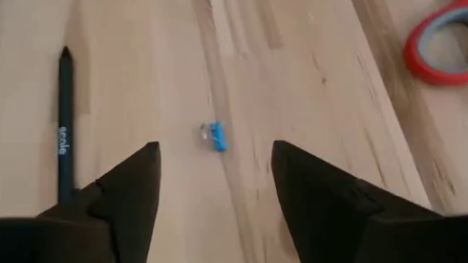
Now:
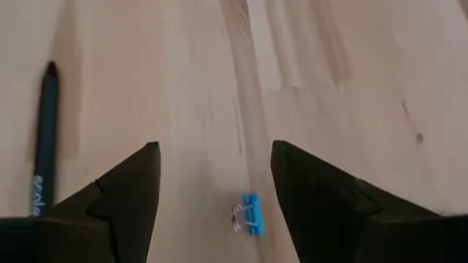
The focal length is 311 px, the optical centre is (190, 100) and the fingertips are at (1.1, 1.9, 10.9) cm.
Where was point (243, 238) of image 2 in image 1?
[210, 155]
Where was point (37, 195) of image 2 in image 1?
[63, 140]
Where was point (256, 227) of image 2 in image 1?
[219, 143]
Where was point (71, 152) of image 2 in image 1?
[85, 111]
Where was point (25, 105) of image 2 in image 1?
[46, 81]
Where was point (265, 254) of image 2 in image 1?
[227, 164]
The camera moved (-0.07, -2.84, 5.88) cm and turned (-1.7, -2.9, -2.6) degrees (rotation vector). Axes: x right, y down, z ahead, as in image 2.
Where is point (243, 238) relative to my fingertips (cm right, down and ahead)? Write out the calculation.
In image 1: (210, 155)
Lens distortion: small
With the camera's turn undone = (210, 155) rotated by (1.7, 2.9, 2.6) degrees = (223, 147)
Parallax in y = 147 - 238 = -91 px
Pixels from centre = 147 - 100 = 47 px
Depth = (focal length * move down - pixels from centre * move ahead) / parallax = (311 * (-2.84) - 47 * 5.88) / (-91) = (-883.24 - 276.36) / (-91) = -1159.6 / (-91) = 12.7 cm
Right of the camera = (x - centre x) * depth / focal length = (243 - 190) * 12.7 / 311 = 2.2 cm
Down from the camera = (y - centre y) * depth / focal length = (238 - 100) * 12.7 / 311 = 5.6 cm
Offset = (right, down, depth) - fingertips = (2.2, 5.6, 12.7) - (1.1, 1.9, 10.9) = (1.1, 3.7, 1.8) cm
Would closing now pinch that exact spot? no
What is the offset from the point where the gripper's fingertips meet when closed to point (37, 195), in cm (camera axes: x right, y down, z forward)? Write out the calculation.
In image 1: (63, 140)
Lens distortion: small
With the camera's turn undone = (63, 140) rotated by (1.7, 2.9, 2.6) degrees = (80, 125)
Parallax in y = 125 - 195 = -70 px
Pixels from centre = 125 - 100 = 25 px
Depth = (focal length * move down - pixels from centre * move ahead) / parallax = (311 * (-2.84) - 25 * 5.88) / (-70) = (-883.24 - 147) / (-70) = -1030.24 / (-70) = 14.7 cm
Right of the camera = (x - centre x) * depth / focal length = (37 - 190) * 14.7 / 311 = -7.2 cm
Down from the camera = (y - centre y) * depth / focal length = (195 - 100) * 14.7 / 311 = 4.5 cm
Offset = (right, down, depth) - fingertips = (-7.2, 4.5, 14.7) - (1.1, 1.9, 10.9) = (-8.3, 2.6, 3.8) cm
Would closing now pinch that exact spot? no
